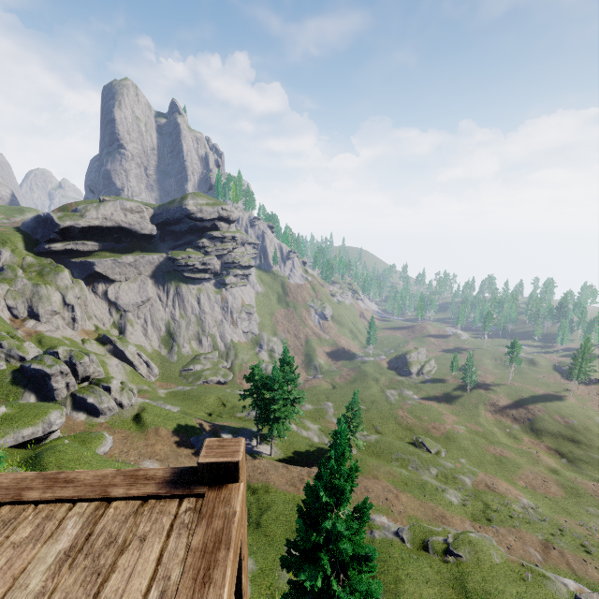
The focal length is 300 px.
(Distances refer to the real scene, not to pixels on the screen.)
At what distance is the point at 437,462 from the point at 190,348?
188 ft

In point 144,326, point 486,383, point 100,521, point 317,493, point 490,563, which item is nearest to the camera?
point 100,521

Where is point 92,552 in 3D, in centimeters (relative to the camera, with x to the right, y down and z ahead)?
(-125, 152, 180)

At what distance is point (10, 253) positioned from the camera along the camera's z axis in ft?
198

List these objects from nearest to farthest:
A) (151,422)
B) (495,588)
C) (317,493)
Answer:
(317,493), (495,588), (151,422)

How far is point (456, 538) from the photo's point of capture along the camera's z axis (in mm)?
25984

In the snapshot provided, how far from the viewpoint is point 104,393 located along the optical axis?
38188 mm

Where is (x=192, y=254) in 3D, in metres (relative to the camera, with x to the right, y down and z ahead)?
(-28.29, -11.98, 79.06)

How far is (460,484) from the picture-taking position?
1630 inches

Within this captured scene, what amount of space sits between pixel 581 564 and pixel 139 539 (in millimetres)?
47297

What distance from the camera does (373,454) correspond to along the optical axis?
47.6 m

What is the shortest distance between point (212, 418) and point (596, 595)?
5193cm

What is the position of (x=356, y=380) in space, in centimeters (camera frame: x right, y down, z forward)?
(1474, 2107, 7794)

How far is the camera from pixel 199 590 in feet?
5.16

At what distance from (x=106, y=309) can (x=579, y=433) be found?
10284 centimetres

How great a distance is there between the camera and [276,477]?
118 ft

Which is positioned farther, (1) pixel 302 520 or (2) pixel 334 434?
(1) pixel 302 520

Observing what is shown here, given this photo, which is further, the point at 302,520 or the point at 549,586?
the point at 549,586

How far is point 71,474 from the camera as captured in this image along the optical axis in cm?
231

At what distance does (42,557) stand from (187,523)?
805 mm

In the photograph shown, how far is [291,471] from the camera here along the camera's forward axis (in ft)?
123

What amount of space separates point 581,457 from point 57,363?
84.9m

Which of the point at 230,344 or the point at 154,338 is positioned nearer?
the point at 154,338
